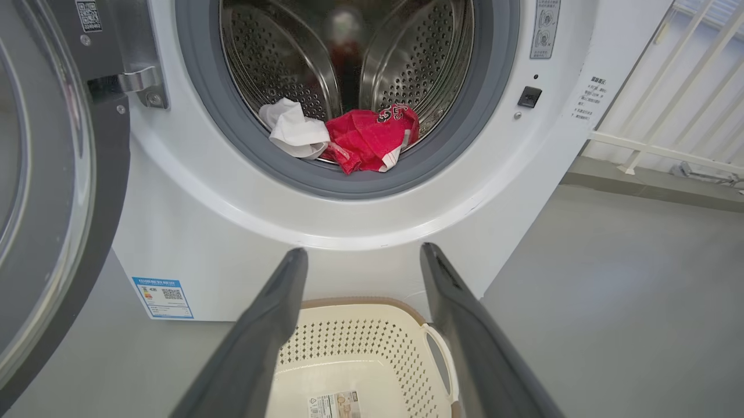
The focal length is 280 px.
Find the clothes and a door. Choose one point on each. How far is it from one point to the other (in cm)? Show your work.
Clothes: pixel (360, 139), depth ≈ 38.4 cm
Door: pixel (111, 191), depth ≈ 23.0 cm
Gap in the image plane ≈ 21.7 cm
Depth gap = 38.4 - 23.0 = 15.4 cm
Distance = √(gap in the image plane² + depth gap²) = √(21.7² + 15.4²) = 26.6 cm
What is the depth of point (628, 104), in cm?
117.0
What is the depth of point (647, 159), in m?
1.296
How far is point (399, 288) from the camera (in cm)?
46.0
